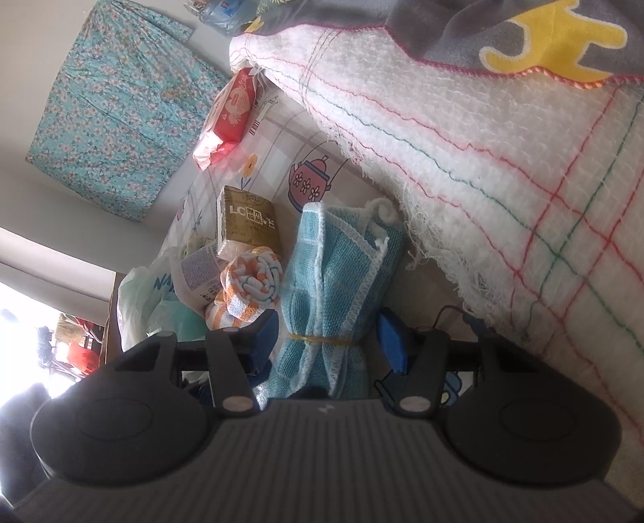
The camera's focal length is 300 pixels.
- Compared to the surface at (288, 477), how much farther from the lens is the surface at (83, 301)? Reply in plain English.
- 143.5 cm more distance.
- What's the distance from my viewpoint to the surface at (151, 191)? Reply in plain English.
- Approximately 187.6 cm.
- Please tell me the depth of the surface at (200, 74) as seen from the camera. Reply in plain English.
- Somewhere near 156.5 cm.
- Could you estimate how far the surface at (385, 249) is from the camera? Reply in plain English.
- I'd say 13.0 cm.
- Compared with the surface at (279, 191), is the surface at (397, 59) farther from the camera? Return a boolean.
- false
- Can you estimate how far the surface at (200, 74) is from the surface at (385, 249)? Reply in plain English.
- The distance is about 197.6 cm.
